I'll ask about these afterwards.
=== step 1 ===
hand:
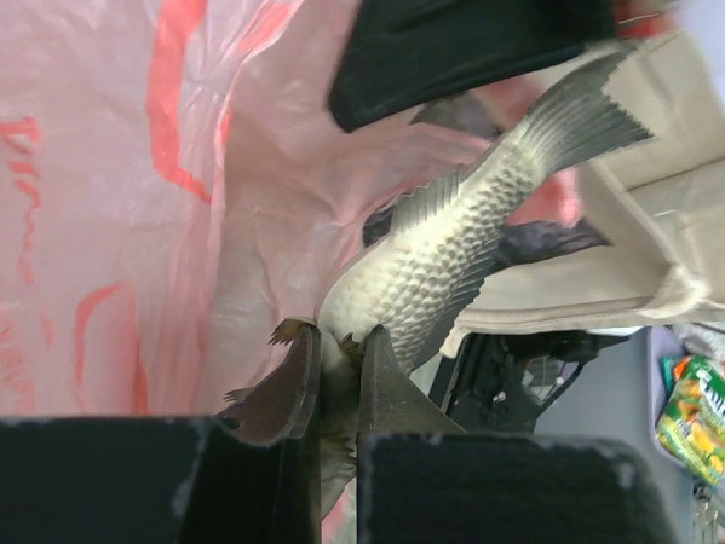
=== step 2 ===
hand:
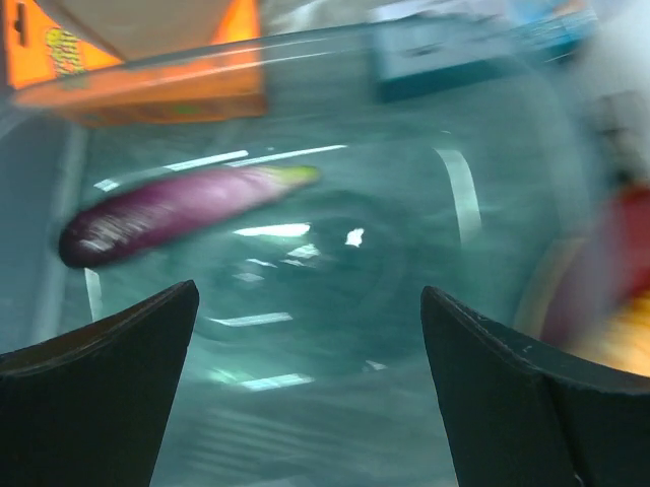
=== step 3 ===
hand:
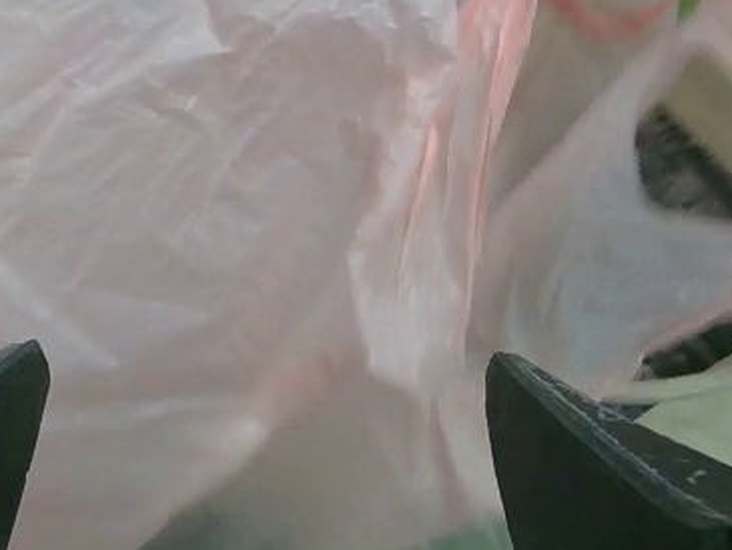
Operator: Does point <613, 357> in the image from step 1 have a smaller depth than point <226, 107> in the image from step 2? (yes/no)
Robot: No.
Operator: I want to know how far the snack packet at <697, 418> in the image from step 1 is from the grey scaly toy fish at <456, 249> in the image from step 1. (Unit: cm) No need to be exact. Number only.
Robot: 79
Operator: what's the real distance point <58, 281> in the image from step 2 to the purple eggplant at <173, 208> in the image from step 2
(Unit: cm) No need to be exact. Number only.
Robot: 12
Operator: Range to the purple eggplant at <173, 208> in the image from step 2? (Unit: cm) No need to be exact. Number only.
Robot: 26
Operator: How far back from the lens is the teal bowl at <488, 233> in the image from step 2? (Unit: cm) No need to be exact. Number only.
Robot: 29
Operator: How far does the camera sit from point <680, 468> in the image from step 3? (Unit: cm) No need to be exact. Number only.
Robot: 9
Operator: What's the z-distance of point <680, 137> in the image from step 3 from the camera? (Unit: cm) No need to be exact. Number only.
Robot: 41
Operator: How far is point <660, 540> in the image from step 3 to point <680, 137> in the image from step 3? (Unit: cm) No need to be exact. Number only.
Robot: 37
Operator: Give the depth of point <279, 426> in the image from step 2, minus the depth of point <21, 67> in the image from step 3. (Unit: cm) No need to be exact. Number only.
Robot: 10
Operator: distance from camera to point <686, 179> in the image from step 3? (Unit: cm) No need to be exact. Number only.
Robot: 42
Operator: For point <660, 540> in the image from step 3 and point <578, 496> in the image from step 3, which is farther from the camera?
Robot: point <578, 496> in the image from step 3
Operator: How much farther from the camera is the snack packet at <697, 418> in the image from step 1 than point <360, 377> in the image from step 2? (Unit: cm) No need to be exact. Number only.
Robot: 42
